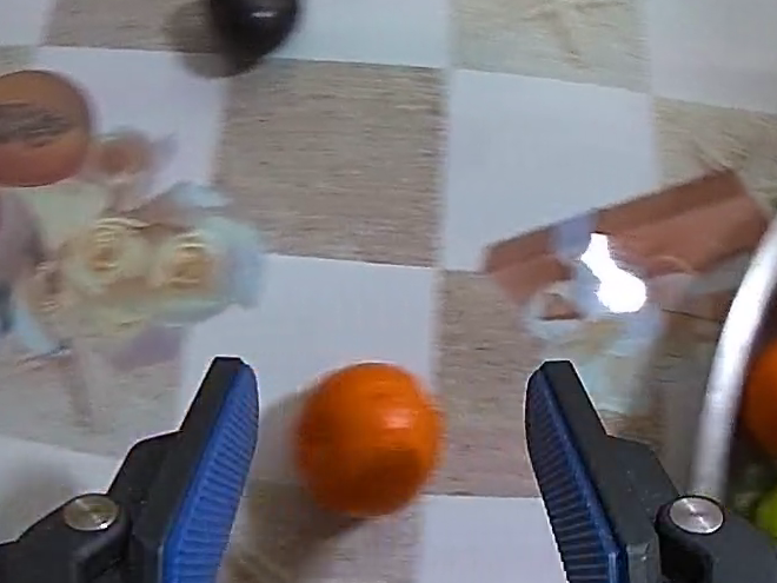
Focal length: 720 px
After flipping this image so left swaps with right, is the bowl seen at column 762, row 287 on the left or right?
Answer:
Left
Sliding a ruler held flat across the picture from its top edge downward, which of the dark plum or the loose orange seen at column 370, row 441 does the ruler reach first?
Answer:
The dark plum
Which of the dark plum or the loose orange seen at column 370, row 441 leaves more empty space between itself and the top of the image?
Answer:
The loose orange
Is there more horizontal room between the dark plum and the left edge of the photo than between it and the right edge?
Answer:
No
